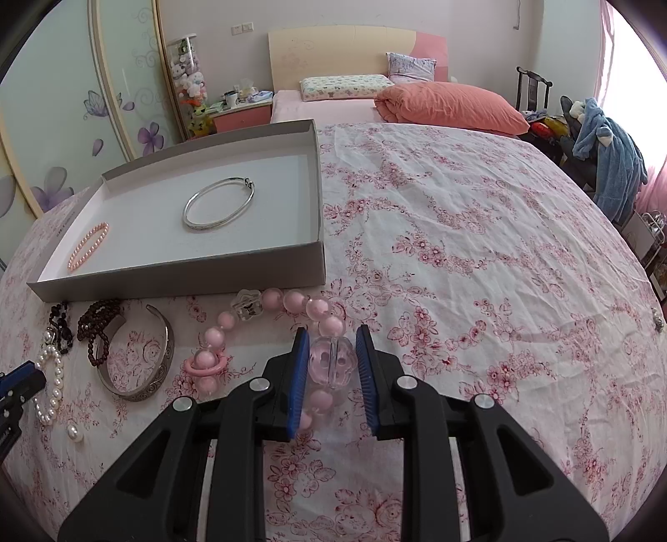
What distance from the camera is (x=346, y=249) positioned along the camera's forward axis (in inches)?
6.66

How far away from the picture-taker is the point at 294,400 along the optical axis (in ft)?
0.230

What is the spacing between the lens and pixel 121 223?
209mm

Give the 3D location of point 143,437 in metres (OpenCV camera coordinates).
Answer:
(-0.051, 0.045, 0.044)

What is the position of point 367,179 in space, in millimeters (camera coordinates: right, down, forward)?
(32, -84, 224)

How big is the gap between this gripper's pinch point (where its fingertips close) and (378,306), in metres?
0.031

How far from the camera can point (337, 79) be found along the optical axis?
1476 millimetres

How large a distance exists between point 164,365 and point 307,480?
0.098m

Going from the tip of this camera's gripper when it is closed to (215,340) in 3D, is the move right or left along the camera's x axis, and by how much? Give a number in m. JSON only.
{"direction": "left", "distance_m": 0.065}

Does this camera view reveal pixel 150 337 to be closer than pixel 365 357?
No

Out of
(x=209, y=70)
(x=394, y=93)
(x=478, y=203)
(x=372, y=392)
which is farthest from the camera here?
(x=209, y=70)

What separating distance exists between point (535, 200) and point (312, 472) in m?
0.307

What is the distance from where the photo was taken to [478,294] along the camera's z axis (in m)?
0.141

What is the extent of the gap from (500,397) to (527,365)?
0.028 m

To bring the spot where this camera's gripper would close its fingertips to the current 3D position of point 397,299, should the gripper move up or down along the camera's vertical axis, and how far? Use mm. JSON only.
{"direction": "up", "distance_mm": 20}

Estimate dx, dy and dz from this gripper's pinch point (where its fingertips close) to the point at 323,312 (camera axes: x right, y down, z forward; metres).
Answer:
(-0.006, -0.014, 0.006)

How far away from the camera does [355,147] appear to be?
0.895 ft

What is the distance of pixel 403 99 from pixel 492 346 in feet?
3.583

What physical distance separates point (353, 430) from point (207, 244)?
0.157m

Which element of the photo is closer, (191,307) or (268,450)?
(268,450)

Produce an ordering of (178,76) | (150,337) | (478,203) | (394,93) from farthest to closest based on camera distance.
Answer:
(178,76) → (394,93) → (478,203) → (150,337)

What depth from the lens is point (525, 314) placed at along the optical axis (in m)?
0.129

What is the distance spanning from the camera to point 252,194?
0.205 m

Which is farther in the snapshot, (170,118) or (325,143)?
(170,118)

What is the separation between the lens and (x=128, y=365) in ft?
0.379

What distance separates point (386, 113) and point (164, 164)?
1.194 m

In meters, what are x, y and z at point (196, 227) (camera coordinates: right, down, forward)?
(-0.112, -0.035, 0.186)
